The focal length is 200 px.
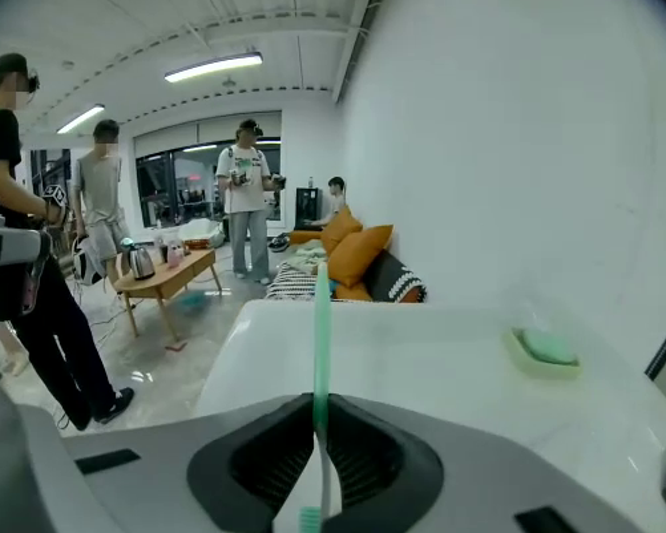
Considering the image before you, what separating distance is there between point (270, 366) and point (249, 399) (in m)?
0.04

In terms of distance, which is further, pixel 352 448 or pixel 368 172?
pixel 368 172

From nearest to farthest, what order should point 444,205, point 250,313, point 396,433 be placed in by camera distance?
point 396,433, point 250,313, point 444,205

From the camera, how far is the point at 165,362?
3.089 ft

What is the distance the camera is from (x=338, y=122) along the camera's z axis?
127.17 inches

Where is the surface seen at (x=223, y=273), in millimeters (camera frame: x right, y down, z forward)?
(-1359, 56, 2320)

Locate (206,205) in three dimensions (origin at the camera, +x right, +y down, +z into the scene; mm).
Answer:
(-2718, -1408, 3918)

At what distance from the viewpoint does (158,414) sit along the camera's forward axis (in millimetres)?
623

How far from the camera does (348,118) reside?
95.64 inches

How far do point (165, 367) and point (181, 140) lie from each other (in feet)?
15.23

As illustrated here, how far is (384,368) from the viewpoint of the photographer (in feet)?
0.54

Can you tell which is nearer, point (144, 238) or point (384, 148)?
point (384, 148)

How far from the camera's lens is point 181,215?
3.89 metres

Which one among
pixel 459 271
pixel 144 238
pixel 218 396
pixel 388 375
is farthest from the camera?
pixel 144 238

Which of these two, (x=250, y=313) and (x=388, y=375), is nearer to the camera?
(x=388, y=375)

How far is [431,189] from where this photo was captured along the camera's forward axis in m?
0.70

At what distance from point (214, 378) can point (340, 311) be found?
0.500 feet

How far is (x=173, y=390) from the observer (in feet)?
2.54

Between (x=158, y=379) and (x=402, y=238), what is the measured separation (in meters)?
1.56

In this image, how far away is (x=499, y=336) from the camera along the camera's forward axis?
0.719ft

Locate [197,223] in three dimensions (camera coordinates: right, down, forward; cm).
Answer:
(-267.2, -92.0, 354.2)

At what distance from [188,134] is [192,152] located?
0.38m

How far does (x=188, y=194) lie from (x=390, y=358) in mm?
5152
